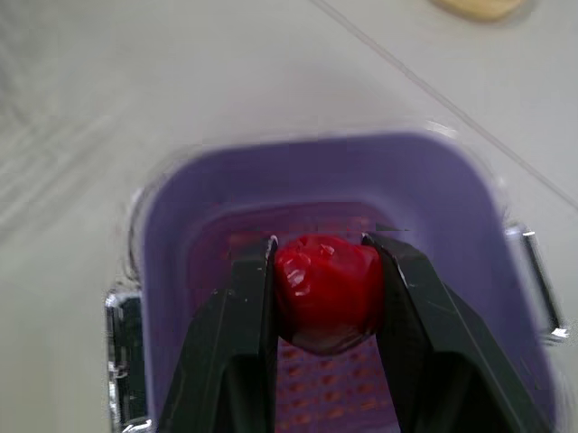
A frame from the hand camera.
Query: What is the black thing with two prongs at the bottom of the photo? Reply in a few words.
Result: A gripper
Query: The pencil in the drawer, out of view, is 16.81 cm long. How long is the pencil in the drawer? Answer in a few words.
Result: 16.81 cm
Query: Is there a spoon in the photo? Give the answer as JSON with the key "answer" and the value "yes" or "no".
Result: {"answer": "no"}
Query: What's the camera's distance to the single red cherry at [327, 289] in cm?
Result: 7.4
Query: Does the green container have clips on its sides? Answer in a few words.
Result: The container is purple, but yes.
